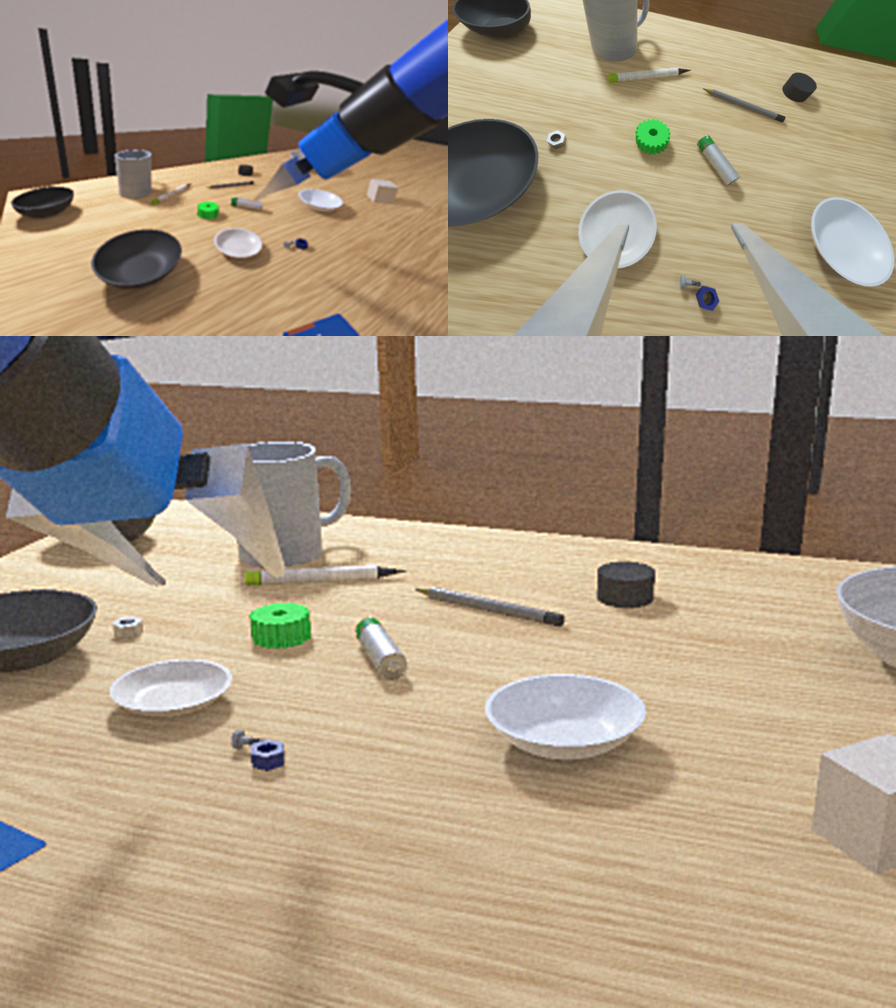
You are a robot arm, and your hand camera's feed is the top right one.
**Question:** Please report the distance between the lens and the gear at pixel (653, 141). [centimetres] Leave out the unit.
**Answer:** 27.3

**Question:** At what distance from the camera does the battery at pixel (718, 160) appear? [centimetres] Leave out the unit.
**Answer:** 27.6

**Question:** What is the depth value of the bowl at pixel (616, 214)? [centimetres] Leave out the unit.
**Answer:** 24.2

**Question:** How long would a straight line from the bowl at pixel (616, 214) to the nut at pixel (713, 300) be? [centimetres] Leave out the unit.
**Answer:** 13.4

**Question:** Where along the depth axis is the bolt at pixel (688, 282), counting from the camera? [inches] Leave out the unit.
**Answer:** 8.6

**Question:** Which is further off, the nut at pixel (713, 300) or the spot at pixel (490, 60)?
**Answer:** spot at pixel (490, 60)

